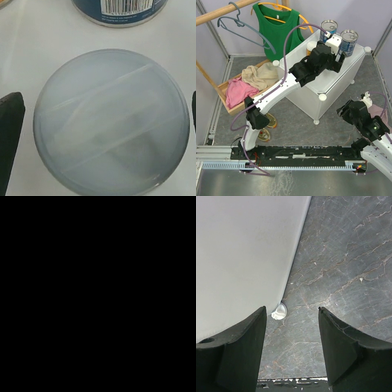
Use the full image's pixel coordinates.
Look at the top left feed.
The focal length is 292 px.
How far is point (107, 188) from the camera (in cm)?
11.5
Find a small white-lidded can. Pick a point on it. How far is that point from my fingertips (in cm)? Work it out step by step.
Where the fingertips would meet: pixel (106, 97), depth ≈ 14.9 cm
Small white-lidded can: pixel (112, 123), depth ≈ 12.4 cm
Ahead = object depth - fingertip depth = 12.4 - 14.9 = -2.5 cm
Right of the fingertips ≈ 0.3 cm
Down from the fingertips ≈ 0.8 cm
Distance = sqrt(ahead^2 + right^2 + down^2) = sqrt((-2.5)^2 + 0.3^2 + 0.8^2) = 2.6 cm
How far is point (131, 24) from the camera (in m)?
0.22
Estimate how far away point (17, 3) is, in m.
0.24
